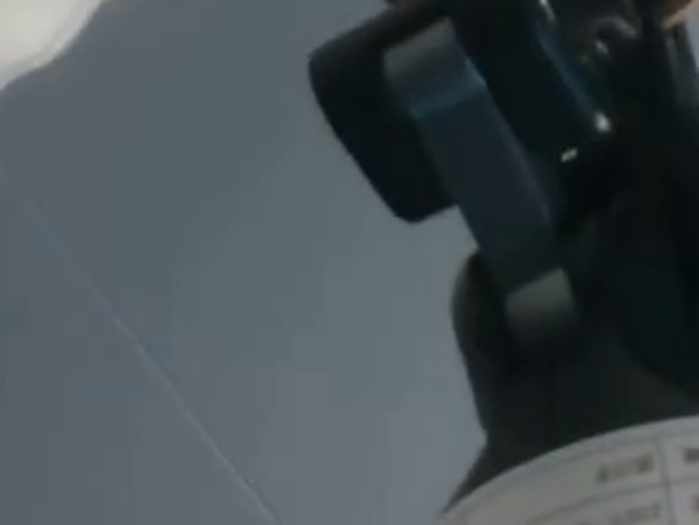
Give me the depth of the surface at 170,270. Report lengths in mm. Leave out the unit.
1327
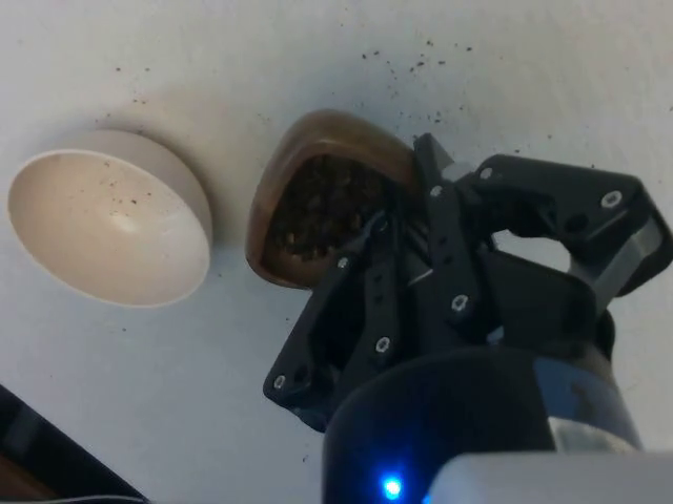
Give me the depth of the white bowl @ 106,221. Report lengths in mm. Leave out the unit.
429
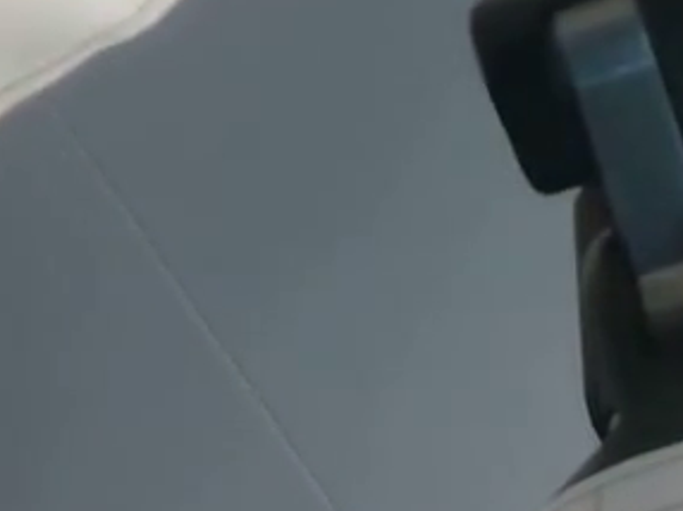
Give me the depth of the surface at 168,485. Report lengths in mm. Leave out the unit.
1218
